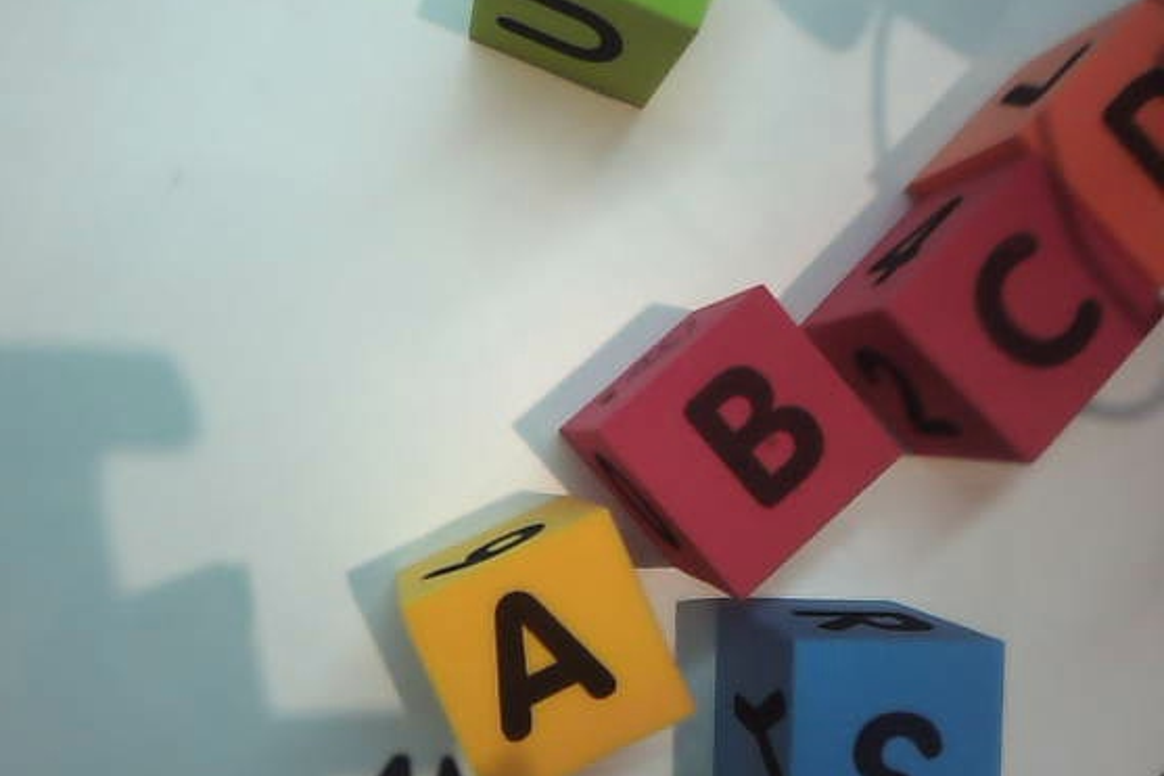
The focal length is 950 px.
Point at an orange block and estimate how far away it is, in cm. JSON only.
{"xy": [1083, 107], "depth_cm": 22.2}
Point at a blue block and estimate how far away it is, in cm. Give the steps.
Location: (859, 705)
Edges: (717, 729), (999, 735)
Span in pixels = √((999 − 717)² + (735 − 729)²) = 282 px
True span ≈ 6.7 cm
Distance = focal length × true span ÷ span in pixels = 950 × 6.7 ÷ 282 = 22.6 cm
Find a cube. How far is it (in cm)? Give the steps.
Location: (529, 620)
Edges: (437, 695), (644, 600)
Span in pixels = √((644 − 437)² + (695 − 600)²) = 228 px
True span ≈ 4.9 cm
Distance = focal length × true span ÷ span in pixels = 950 × 4.9 ÷ 228 = 20.4 cm
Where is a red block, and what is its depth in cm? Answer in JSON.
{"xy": [734, 442], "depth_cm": 20.9}
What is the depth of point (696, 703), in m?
0.259
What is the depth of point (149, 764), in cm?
24.1
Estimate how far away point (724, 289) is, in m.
0.262
